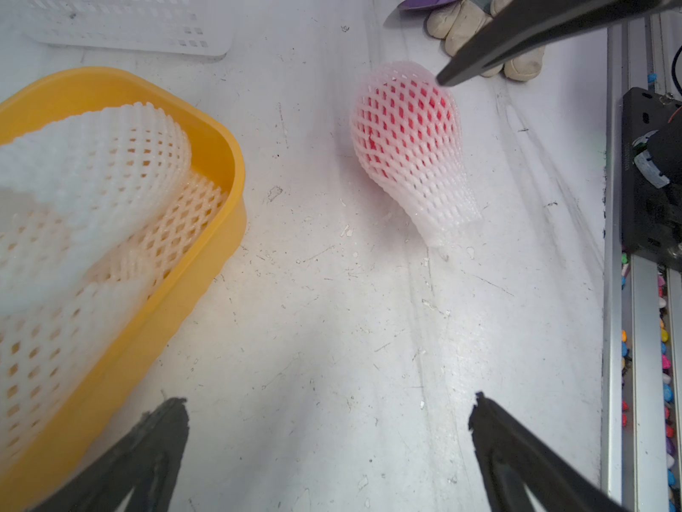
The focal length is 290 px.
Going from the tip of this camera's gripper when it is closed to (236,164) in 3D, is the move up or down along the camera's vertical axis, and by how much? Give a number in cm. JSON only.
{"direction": "up", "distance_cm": 10.1}

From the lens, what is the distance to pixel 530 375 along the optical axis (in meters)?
0.209

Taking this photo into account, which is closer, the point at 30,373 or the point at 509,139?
the point at 30,373

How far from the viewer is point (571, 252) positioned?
250 millimetres

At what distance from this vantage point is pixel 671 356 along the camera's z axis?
8.99 inches

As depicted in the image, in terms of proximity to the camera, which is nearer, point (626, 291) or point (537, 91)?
point (626, 291)

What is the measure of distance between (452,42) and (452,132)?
186 millimetres

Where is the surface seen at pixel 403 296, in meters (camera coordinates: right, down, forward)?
(0.048, 0.029, 0.221)

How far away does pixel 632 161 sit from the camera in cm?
28.3

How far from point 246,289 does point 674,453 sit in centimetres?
31.6

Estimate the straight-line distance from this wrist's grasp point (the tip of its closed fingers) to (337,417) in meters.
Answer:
0.104

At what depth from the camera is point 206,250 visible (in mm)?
161

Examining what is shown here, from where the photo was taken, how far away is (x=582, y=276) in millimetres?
242

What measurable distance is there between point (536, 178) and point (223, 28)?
326mm

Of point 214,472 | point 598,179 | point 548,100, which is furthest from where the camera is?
point 548,100

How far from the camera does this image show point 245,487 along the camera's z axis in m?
0.170

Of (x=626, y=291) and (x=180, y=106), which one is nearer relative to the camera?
(x=180, y=106)

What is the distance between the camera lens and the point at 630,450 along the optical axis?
201mm

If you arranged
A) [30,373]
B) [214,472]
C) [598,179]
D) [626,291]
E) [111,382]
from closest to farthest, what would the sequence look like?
[30,373] < [111,382] < [214,472] < [626,291] < [598,179]

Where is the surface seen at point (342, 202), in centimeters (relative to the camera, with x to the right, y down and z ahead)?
(0.1, -4.3, 24.6)

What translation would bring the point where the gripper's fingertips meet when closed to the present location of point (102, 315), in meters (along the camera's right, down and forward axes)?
(-0.102, -0.025, 0.027)

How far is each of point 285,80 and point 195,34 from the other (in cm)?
8.8

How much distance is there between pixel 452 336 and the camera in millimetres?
214

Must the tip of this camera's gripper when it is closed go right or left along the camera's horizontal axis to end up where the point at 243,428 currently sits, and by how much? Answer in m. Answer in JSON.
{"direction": "left", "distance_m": 0.059}

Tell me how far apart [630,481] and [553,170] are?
233 mm

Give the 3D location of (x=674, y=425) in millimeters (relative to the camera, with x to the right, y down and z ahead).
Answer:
(239, 113, 213)

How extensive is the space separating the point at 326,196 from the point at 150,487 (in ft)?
0.670
